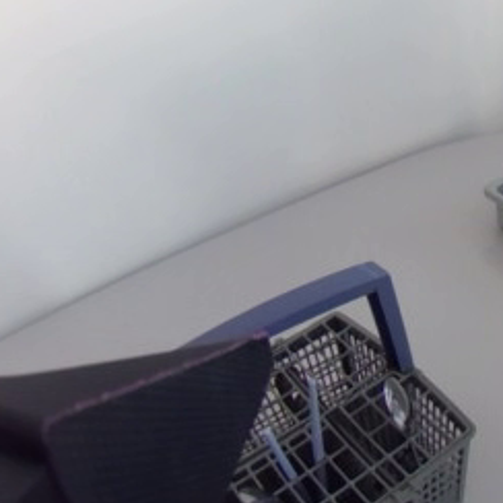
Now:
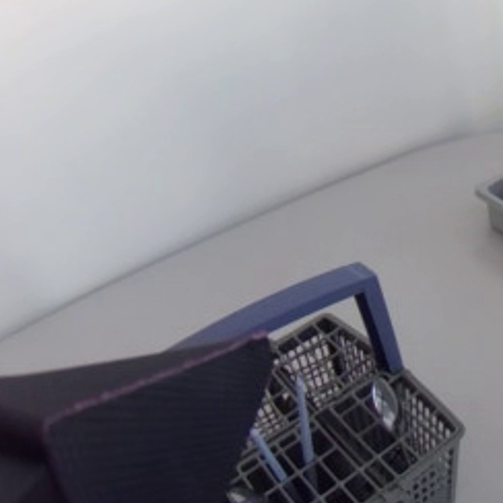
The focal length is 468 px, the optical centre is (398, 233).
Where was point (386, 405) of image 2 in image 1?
[397, 404]
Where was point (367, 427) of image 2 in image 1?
[378, 427]
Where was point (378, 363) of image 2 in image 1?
[388, 363]
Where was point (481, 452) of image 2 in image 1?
[492, 452]
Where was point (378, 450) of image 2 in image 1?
[388, 449]
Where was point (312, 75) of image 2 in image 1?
[321, 74]
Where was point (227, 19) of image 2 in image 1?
[236, 18]
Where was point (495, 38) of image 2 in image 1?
out of view
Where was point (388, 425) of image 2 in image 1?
[399, 425]
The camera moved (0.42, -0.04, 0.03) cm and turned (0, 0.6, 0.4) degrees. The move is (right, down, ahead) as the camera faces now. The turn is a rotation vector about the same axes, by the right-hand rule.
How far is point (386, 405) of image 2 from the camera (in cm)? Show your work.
Same point in image 1: (397, 404)
Lens distortion: too large to triangulate
Depth ≈ 25.7 cm
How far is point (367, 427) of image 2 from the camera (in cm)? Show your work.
Same point in image 1: (378, 427)
Lens distortion: too large to triangulate
Depth ≈ 26.5 cm
